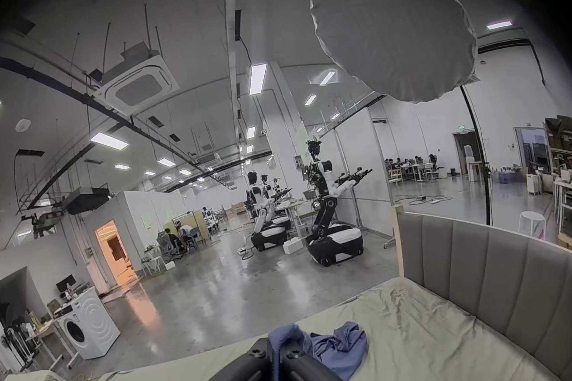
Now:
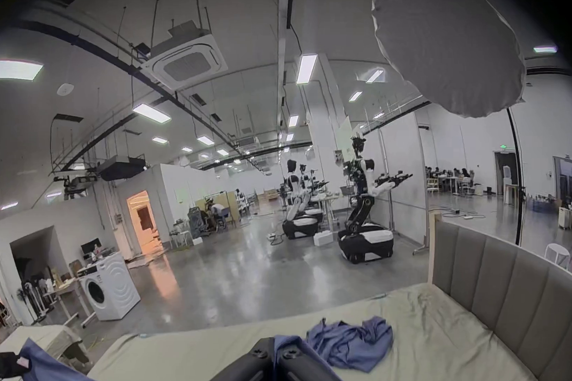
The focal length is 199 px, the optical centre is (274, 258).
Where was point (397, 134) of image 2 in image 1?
[353, 131]
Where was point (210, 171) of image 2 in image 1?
[176, 192]
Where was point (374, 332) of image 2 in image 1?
[347, 339]
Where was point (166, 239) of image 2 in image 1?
[139, 268]
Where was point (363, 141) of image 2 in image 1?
[318, 143]
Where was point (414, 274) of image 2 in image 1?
[387, 267]
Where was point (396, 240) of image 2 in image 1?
[365, 236]
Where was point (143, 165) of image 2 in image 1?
[108, 195]
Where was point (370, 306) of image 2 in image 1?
[343, 311]
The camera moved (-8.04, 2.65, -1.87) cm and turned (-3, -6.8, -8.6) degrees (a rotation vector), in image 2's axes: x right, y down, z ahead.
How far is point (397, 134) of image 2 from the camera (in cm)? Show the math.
Same point in image 1: (353, 131)
Lens distortion: too large to triangulate
Depth ≈ 202.7 cm
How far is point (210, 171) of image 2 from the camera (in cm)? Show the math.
Same point in image 1: (176, 192)
Lens distortion: too large to triangulate
Depth ≈ 725.9 cm
